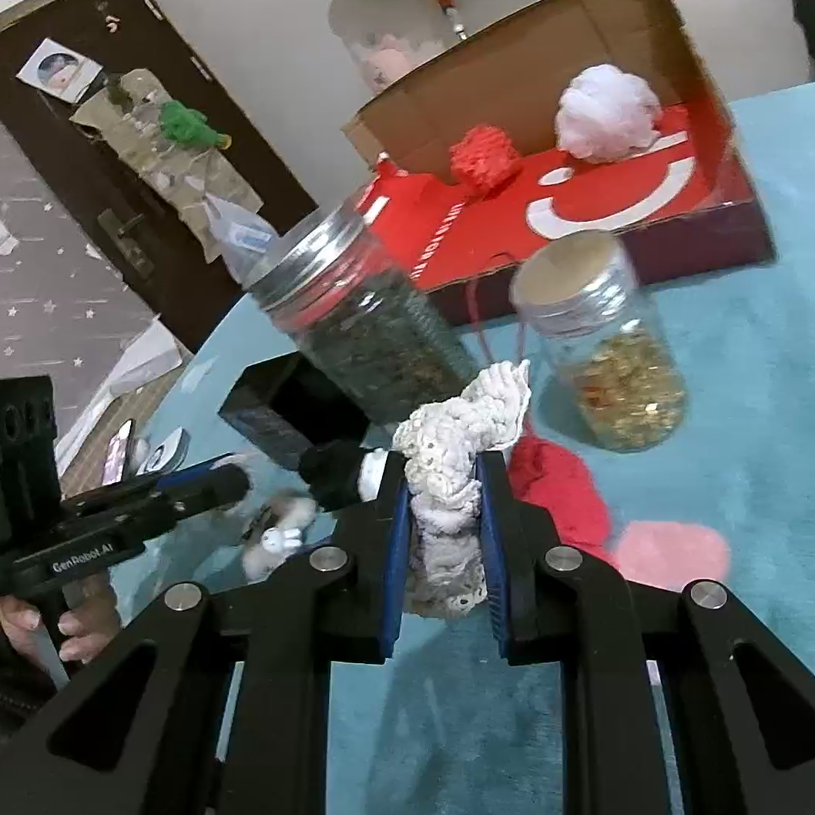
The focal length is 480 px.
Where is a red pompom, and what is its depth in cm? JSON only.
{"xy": [484, 161], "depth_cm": 41.1}
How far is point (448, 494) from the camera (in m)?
0.10
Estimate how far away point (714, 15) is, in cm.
82.8
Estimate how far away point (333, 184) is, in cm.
174.8
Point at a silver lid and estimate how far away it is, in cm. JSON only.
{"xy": [322, 237], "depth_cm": 16.3}
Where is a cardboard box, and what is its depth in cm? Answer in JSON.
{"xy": [608, 21], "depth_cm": 32.6}
